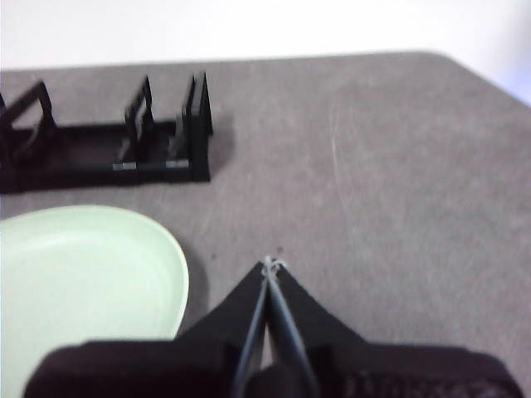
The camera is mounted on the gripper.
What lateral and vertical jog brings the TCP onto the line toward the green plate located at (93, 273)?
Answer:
Left 0.133 m, down 0.082 m
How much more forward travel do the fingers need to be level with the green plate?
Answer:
0.127 m
